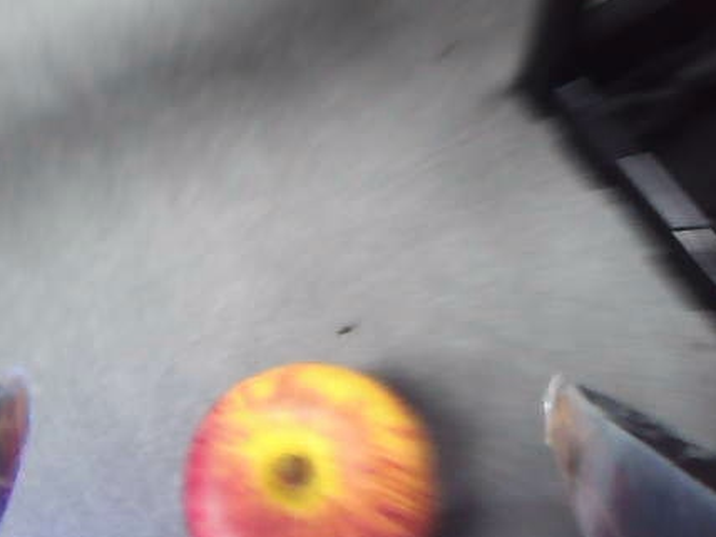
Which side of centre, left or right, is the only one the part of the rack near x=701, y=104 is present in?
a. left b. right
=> b. right
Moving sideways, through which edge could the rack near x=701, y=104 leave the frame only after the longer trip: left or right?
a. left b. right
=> a. left
